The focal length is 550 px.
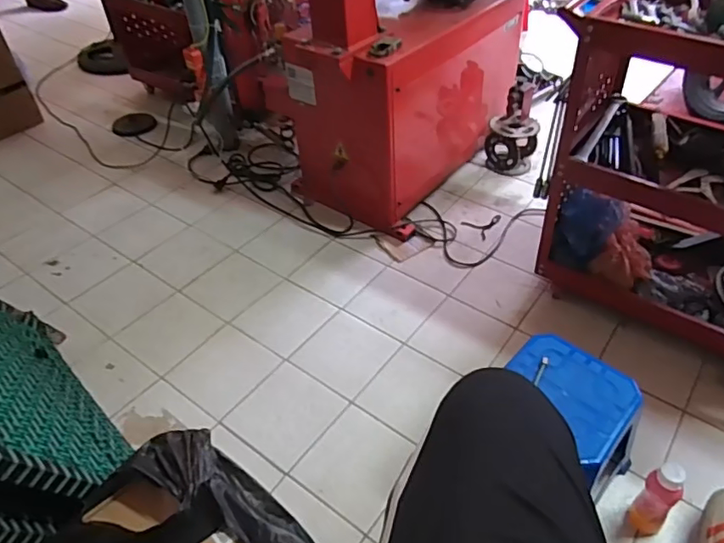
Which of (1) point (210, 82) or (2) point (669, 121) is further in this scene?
(1) point (210, 82)

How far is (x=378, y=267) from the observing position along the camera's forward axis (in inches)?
62.26

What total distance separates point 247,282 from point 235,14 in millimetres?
1069

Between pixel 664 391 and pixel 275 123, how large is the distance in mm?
1627

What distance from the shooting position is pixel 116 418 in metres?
1.257

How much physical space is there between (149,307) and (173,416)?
0.375m

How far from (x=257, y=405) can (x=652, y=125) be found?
45.57 inches

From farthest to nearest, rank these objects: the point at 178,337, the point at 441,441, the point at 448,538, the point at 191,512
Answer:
the point at 178,337 > the point at 191,512 > the point at 441,441 > the point at 448,538

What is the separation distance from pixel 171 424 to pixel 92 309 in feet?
1.577

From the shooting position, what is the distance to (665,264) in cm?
142.1

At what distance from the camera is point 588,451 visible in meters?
0.861

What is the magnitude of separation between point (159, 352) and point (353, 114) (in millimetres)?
803

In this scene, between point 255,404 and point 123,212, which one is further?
point 123,212

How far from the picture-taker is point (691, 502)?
3.381 ft

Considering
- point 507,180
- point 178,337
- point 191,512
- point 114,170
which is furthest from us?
point 114,170

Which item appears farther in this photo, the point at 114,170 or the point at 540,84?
the point at 540,84

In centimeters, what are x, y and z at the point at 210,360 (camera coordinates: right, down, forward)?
(-36.7, 21.6, 139.0)

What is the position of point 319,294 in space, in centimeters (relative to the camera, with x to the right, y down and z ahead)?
(-11.4, 6.2, 151.7)

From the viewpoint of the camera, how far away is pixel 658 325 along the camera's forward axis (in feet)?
4.372

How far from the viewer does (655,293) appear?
4.268ft

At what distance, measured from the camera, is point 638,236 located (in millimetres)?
1465

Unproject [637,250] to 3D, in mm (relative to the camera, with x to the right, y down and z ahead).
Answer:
(695, -52, 1339)

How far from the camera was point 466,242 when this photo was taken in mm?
1663
